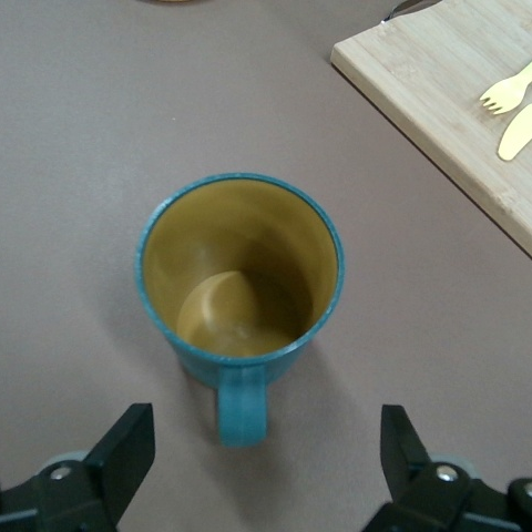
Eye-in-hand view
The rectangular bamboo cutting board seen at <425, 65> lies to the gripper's right.
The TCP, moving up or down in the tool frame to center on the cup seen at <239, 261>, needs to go 6 cm up.
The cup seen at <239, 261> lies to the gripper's left.
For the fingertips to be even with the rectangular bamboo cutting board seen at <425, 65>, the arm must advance 21 cm.
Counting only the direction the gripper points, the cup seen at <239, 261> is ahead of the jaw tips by 10 cm.
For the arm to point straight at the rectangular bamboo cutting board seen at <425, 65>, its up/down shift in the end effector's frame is 22 cm up.
